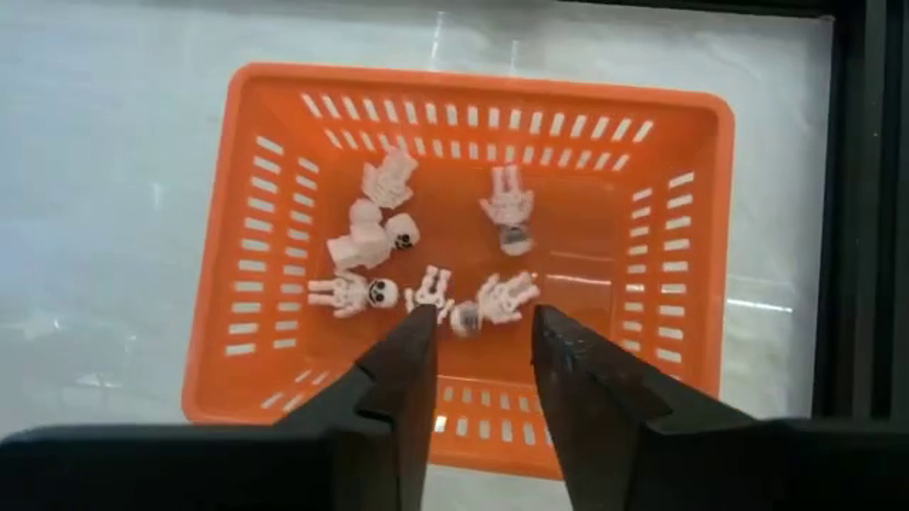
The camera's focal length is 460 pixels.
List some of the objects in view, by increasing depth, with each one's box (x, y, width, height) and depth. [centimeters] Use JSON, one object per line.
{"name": "white skeleton figurine", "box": [450, 271, 90, 65], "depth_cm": 17.6}
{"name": "orange plastic basket", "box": [183, 64, 550, 413], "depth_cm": 17.8}
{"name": "white skeleton figurine", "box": [327, 199, 93, 71], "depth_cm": 17.8}
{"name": "white skeleton figurine", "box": [480, 165, 54, 91], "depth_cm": 17.9}
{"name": "white skeleton figurine", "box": [308, 271, 91, 47], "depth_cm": 18.0}
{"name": "white skeleton figurine", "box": [405, 265, 49, 59], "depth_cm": 18.1}
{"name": "white skeleton figurine", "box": [361, 148, 57, 61], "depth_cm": 18.1}

